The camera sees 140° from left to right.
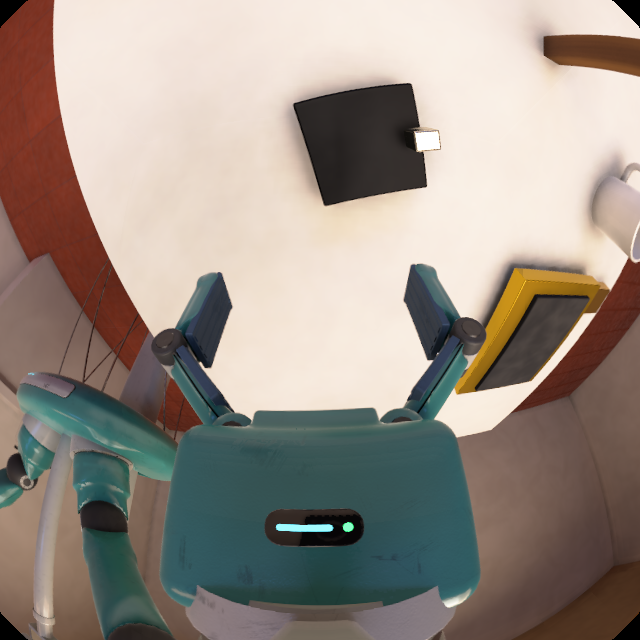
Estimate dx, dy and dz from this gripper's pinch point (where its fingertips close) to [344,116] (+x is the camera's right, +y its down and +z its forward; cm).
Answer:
(2.0, -12.8, 1.3)

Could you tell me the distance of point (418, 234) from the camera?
0.25m

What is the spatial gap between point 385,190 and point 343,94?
8.5 cm

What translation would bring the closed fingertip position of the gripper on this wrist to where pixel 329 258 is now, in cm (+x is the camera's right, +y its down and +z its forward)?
(1.2, -4.6, 13.7)

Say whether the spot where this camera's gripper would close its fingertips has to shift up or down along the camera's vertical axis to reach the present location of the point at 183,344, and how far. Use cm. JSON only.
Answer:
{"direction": "down", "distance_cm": 2.9}

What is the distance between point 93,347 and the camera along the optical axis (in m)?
1.45

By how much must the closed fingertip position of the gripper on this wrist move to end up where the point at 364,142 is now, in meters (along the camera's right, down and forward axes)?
(0.035, -0.114, 0.027)

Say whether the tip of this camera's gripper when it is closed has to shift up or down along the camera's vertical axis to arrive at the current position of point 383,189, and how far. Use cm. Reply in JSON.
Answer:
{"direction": "up", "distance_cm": 8.7}

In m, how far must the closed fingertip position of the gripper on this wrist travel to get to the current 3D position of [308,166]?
0.13

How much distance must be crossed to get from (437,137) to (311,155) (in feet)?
0.31

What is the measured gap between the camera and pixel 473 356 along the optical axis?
0.301 feet

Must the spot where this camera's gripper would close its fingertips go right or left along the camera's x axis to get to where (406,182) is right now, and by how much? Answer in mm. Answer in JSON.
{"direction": "right", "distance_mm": 72}

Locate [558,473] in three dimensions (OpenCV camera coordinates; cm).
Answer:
(318.1, 204.7, 199.4)

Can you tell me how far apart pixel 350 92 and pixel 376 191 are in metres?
0.08

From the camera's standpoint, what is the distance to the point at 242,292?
30.2cm

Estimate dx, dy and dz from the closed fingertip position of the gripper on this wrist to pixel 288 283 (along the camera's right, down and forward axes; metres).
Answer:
(-0.034, -0.023, 0.159)

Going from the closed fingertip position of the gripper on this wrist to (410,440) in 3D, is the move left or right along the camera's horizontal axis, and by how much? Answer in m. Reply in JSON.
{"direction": "right", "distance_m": 0.022}

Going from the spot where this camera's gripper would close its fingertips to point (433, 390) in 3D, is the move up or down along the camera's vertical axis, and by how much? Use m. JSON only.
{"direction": "down", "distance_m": 0.041}

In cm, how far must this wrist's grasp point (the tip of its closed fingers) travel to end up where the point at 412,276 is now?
4.9

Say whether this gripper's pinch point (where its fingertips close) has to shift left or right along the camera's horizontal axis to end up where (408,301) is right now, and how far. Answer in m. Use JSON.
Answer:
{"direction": "right", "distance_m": 0.049}
